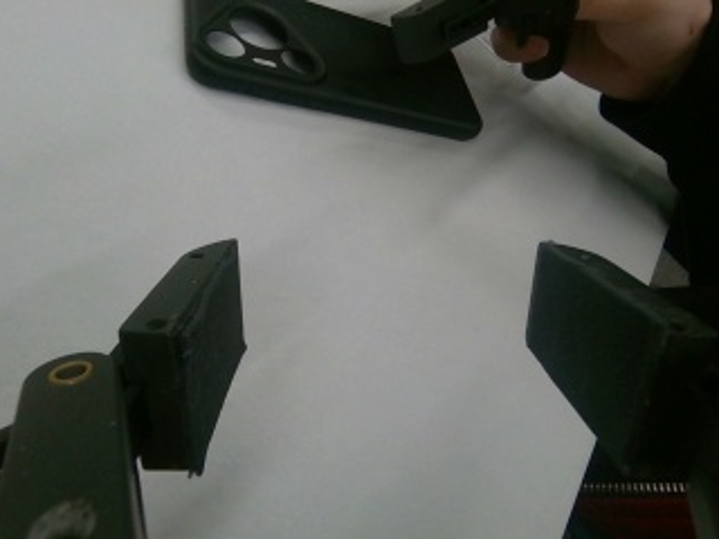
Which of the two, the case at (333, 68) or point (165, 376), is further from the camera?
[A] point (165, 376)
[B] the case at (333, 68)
B
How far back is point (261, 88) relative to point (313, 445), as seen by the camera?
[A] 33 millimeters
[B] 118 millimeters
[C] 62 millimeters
C
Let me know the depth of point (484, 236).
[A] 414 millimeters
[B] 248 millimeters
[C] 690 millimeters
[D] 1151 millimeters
B
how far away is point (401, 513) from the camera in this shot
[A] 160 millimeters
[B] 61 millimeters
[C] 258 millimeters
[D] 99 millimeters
A
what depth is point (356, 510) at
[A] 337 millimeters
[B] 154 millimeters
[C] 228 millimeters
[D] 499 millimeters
B
